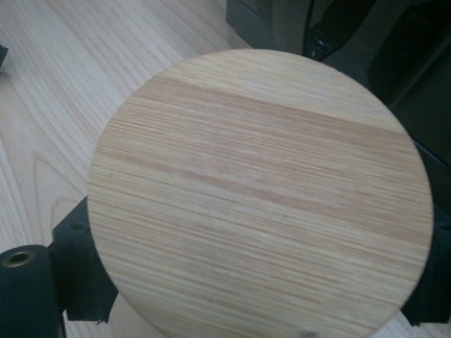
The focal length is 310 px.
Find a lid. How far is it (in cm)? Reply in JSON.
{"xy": [260, 190], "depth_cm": 6.2}
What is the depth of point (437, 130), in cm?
11.7
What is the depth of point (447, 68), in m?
0.100
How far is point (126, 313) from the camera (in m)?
0.126
